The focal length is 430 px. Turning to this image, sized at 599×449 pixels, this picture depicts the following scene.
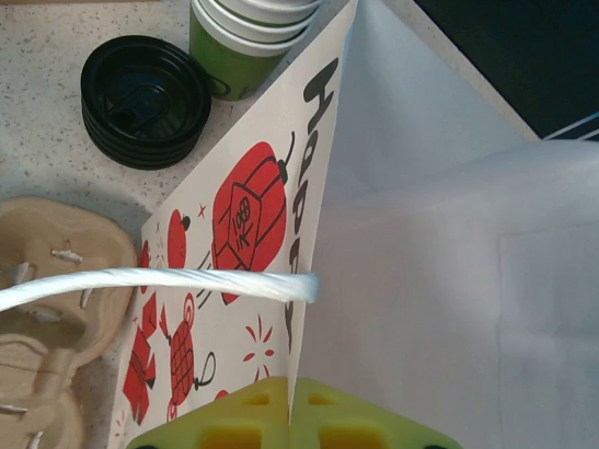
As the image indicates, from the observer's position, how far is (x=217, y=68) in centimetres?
32.3

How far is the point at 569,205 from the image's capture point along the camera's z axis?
1.012 ft

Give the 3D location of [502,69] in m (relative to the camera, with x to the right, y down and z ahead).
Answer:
(0.228, -0.174, 0.494)

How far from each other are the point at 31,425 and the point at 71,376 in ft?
0.20

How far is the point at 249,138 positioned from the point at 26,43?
29.8cm

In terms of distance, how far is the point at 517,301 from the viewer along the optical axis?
309mm

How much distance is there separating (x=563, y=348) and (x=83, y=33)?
1.463 ft

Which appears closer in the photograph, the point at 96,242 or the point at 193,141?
the point at 96,242

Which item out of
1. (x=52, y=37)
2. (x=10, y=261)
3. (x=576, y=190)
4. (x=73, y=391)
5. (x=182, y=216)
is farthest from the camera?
(x=52, y=37)

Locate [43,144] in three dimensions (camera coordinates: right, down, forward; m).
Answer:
(-0.197, -0.062, 0.322)

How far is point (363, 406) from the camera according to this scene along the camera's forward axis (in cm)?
7.5

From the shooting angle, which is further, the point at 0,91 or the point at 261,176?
the point at 0,91

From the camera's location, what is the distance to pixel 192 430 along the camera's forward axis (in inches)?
2.61

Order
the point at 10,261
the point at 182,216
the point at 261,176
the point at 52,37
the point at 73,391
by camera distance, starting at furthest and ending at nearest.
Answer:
the point at 52,37 → the point at 10,261 → the point at 73,391 → the point at 182,216 → the point at 261,176

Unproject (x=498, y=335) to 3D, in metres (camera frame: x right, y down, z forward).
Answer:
(0.142, 0.079, 0.307)

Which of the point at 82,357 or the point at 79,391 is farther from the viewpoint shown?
the point at 79,391

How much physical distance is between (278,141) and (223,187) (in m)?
0.04

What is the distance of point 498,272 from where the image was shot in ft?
1.00

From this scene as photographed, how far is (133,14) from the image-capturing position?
1.220 ft

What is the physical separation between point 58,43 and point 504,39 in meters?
0.44

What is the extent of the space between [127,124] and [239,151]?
7.47 inches

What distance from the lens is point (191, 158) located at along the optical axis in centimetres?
36.1

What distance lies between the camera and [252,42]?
0.920 feet
